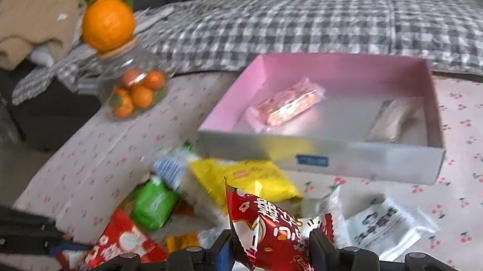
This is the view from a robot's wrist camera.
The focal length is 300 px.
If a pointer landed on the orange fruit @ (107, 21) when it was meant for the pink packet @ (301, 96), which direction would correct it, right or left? Right.
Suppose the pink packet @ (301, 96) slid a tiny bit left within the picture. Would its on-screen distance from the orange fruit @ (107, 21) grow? No.
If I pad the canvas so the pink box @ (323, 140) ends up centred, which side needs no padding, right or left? Left.
